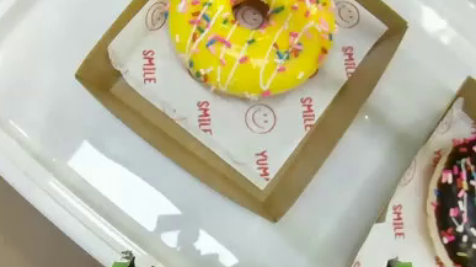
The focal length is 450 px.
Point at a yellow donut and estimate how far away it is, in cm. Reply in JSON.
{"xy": [241, 60], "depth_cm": 22.5}
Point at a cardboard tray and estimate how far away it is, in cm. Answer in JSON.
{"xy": [105, 81], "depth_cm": 23.6}
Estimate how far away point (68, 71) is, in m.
0.24
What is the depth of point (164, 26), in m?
0.25
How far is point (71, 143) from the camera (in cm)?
23.9
